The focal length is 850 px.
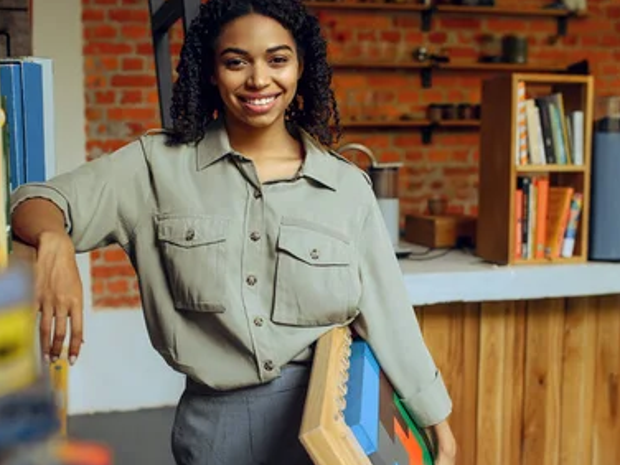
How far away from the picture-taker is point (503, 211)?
8.66 feet

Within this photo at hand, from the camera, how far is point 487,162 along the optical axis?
2.76 metres

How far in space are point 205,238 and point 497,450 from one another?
1835 mm

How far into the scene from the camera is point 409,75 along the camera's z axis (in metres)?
4.43

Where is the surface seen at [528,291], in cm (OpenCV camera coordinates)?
(66, 18, 259)

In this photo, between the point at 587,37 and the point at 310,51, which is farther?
the point at 587,37

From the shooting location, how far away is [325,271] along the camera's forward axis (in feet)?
4.06

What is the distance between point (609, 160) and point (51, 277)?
2217mm

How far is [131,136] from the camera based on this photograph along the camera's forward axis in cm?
388

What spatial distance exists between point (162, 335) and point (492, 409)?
1712 millimetres

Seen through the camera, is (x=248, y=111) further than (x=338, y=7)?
No

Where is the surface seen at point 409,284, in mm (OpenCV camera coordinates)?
(287, 150, 2453)

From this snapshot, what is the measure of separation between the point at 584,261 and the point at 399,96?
6.37 ft

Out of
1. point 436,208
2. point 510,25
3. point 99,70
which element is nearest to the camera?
point 436,208

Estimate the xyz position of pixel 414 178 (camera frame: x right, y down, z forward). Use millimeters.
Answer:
(543, -277, 4447)

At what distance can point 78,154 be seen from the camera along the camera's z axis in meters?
3.80

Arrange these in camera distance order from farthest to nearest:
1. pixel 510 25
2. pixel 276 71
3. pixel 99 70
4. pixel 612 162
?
pixel 510 25, pixel 99 70, pixel 612 162, pixel 276 71

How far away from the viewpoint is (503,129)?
264cm

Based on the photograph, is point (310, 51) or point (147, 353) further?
point (147, 353)

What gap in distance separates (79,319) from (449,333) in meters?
2.02

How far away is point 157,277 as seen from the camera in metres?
1.26

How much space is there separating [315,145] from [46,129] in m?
0.40

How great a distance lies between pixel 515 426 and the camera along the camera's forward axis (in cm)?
276
